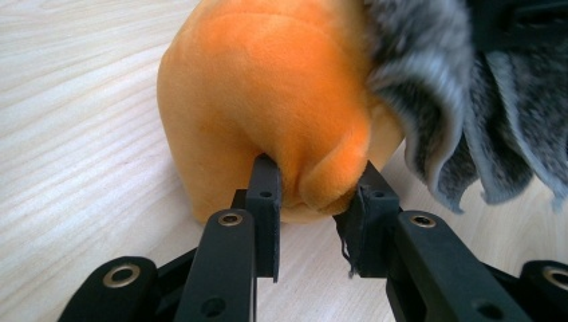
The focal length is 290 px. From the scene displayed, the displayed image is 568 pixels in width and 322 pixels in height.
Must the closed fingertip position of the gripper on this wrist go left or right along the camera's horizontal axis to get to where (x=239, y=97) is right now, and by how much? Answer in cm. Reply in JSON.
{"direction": "left", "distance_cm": 2.6}

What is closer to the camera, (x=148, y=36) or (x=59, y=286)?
(x=59, y=286)

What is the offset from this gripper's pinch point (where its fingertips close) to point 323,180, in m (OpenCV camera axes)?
(0.001, -0.001, -0.027)

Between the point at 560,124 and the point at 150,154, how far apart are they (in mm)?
194

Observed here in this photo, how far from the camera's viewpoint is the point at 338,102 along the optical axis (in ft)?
0.33

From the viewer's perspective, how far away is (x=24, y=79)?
0.16 m

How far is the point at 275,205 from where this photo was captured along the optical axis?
7.7 cm

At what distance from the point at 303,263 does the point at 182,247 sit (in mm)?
65

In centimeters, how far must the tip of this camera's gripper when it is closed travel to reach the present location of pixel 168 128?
5.8

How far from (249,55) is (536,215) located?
30.0 centimetres

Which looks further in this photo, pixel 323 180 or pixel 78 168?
pixel 78 168

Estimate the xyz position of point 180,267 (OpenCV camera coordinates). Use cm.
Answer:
(-2.3, 2.4, 6.6)

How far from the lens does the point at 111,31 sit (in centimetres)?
20.4

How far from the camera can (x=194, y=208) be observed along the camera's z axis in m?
0.15

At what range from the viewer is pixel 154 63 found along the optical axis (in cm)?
20.2

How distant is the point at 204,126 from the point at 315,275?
0.10 metres

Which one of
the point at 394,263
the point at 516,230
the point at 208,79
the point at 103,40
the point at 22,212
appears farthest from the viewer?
the point at 516,230

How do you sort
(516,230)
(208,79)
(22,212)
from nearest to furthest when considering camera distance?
(208,79) < (22,212) < (516,230)

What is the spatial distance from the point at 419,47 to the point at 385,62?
1.2 centimetres

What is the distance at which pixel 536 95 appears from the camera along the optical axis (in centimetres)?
11.3

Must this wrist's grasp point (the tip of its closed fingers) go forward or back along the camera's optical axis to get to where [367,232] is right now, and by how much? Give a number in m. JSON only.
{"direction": "back", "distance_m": 0.036}

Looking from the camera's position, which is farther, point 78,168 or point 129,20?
point 129,20

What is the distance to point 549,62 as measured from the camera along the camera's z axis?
107 millimetres

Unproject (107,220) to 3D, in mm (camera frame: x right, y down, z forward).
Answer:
(-84, 29, 139)

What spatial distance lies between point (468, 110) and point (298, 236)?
10.6cm

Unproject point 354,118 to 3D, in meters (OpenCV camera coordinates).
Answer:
(0.025, -0.015, 0.102)

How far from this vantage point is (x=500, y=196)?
0.431ft
